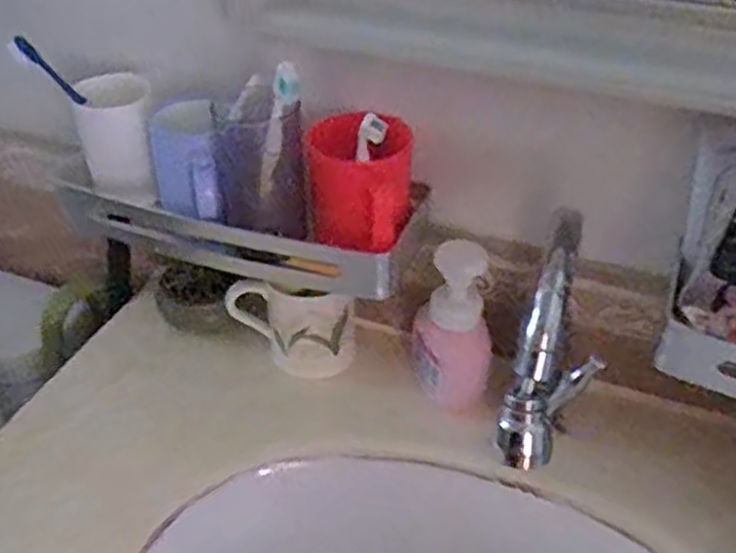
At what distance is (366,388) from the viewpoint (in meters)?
0.710

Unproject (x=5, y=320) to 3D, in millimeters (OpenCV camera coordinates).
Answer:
(-429, 52, 913)

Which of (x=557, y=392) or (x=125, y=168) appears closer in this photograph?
(x=557, y=392)

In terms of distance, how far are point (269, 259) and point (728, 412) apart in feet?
1.312

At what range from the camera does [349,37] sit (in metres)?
0.609

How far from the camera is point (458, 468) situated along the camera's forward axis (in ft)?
2.263

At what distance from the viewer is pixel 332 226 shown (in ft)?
1.961

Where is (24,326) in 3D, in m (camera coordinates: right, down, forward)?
(-0.412, 0.060, 0.927)

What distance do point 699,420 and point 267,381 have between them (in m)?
0.378

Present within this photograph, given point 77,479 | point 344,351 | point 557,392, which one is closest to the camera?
point 557,392

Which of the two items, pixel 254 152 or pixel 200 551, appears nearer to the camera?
pixel 254 152

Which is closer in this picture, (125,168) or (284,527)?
(284,527)

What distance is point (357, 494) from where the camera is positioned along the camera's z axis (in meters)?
0.692

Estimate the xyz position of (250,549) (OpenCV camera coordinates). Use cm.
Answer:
(-10.3, 24.1, 68.0)

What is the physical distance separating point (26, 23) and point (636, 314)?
679 millimetres

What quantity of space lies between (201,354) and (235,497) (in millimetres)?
137

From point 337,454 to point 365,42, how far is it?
1.157ft

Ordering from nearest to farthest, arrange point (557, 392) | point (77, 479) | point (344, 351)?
point (557, 392) < point (77, 479) < point (344, 351)

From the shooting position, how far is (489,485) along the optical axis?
68.9 cm

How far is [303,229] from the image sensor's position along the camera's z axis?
0.612 meters

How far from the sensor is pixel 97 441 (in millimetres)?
675

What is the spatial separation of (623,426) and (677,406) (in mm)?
47

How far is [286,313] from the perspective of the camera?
687 mm
